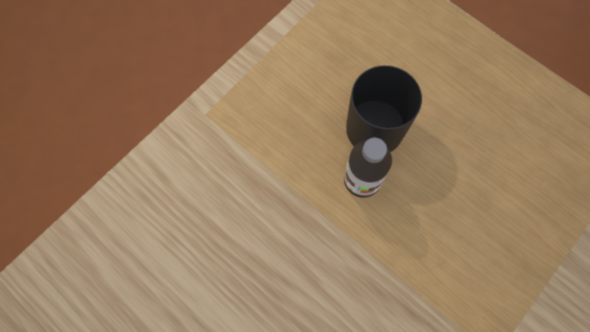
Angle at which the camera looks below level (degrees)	71
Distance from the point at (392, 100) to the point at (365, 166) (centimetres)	17.4
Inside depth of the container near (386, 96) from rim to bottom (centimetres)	10.5
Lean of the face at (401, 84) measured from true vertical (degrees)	1
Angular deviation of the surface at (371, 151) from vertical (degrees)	89
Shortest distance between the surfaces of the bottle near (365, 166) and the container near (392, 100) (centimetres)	1.0
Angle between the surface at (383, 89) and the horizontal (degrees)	88
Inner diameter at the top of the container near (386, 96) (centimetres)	9.5
